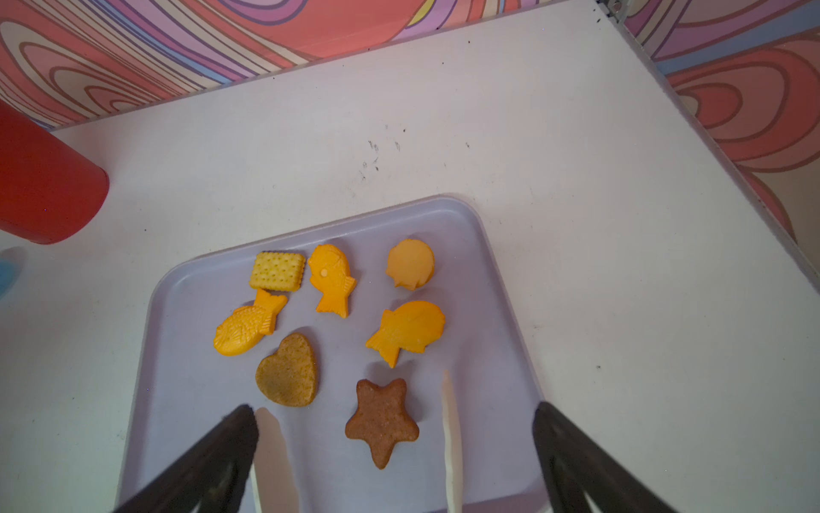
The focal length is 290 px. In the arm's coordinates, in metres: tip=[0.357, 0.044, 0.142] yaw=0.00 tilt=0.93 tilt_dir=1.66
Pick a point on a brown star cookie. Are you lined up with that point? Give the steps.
Brown star cookie: pixel (380, 424)
Spot straight below the gripper: (421, 413)
Offset right in the picture ≈ -0.028 m
Offset up in the picture ≈ -0.006 m
Picture right, in the arm's axes = (cos(yaw), sin(yaw)) = (cos(0.00), sin(0.00)) = (1.000, 0.000)
Picture up, in the arm's axes = (-sin(yaw), cos(yaw)) = (0.000, 1.000)
Move = offset right · picture right + offset up · picture up = -0.028 · (1.000, 0.000) + (-0.006) · (0.000, 1.000) = (-0.028, -0.006) m
Target = tip + move = (0.357, 0.044) + (-0.028, -0.006) = (0.329, 0.038) m
Length of the move = √((-0.028)² + (-0.006)²) = 0.029 m
Lined up (within 0.02 m)? 0.029 ≥ 0.02, so no
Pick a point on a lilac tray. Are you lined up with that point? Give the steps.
Lilac tray: pixel (192, 385)
Spot straight below the gripper: (421, 413)
Offset right in the picture ≈ -0.194 m
Offset up in the picture ≈ 0.019 m
Picture right, in the arm's axes = (cos(yaw), sin(yaw)) = (cos(0.00), sin(0.00)) = (1.000, 0.000)
Picture up, in the arm's axes = (-sin(yaw), cos(yaw)) = (0.000, 1.000)
Move = offset right · picture right + offset up · picture up = -0.194 · (1.000, 0.000) + 0.019 · (0.000, 1.000) = (-0.194, 0.019) m
Target = tip + move = (0.357, 0.044) + (-0.194, 0.019) = (0.163, 0.063) m
Length of the move = √((-0.194)² + 0.019²) = 0.195 m
Lined up (within 0.02 m)? 0.195 ≥ 0.02, so no
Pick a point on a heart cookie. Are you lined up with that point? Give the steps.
Heart cookie: pixel (286, 371)
Spot straight below the gripper: (421, 413)
Offset right in the picture ≈ -0.107 m
Offset up in the picture ≈ 0.028 m
Picture right, in the arm's axes = (cos(yaw), sin(yaw)) = (cos(0.00), sin(0.00)) = (1.000, 0.000)
Picture up, in the arm's axes = (-sin(yaw), cos(yaw)) = (0.000, 1.000)
Move = offset right · picture right + offset up · picture up = -0.107 · (1.000, 0.000) + 0.028 · (0.000, 1.000) = (-0.107, 0.028) m
Target = tip + move = (0.357, 0.044) + (-0.107, 0.028) = (0.250, 0.072) m
Length of the move = √((-0.107)² + 0.028²) = 0.111 m
Lined up (within 0.02 m)? 0.111 ≥ 0.02, so no
